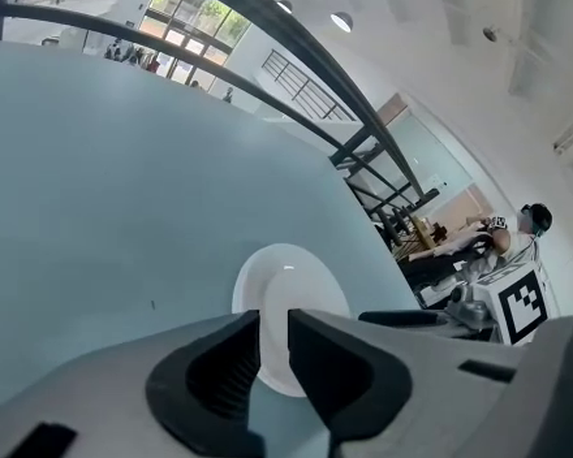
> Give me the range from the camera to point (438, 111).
2.94 m
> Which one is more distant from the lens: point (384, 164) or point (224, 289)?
Point (384, 164)
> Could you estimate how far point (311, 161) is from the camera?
0.56 m
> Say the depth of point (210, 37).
4.42 m
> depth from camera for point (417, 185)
2.00 m
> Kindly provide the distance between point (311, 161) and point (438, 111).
4.26 m
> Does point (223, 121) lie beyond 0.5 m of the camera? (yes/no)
No
